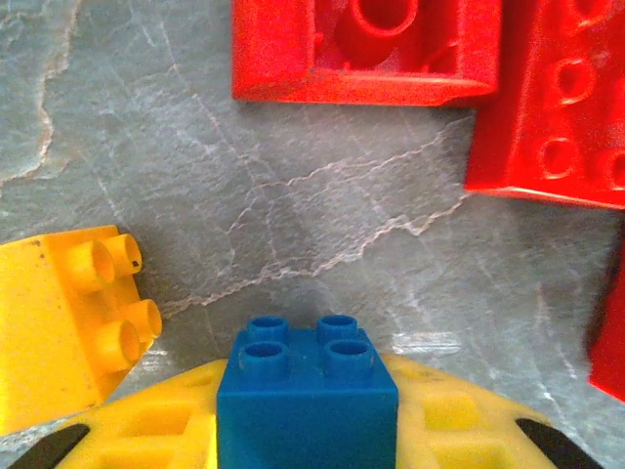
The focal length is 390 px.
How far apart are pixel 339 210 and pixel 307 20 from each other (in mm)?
45

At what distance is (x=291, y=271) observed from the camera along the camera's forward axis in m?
0.10

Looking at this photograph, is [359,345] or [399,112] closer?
[359,345]

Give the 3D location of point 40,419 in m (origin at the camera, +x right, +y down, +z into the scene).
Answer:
(-0.046, 0.032, 0.066)

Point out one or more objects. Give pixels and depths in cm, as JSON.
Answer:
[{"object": "blue lego", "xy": [308, 391], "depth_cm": 6.4}]

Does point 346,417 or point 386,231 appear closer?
point 346,417

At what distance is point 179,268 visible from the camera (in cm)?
9.7

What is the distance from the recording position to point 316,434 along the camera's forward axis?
64mm

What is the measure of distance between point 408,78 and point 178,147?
56mm

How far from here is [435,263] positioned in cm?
10.3

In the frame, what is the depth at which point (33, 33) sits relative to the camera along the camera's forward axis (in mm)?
89

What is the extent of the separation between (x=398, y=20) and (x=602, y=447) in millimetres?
130

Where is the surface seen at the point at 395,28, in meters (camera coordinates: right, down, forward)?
(0.018, -0.041, 0.076)

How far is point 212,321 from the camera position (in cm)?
9.8

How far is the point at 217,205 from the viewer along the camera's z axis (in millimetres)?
96

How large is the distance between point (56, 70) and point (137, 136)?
24mm

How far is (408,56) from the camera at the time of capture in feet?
0.28
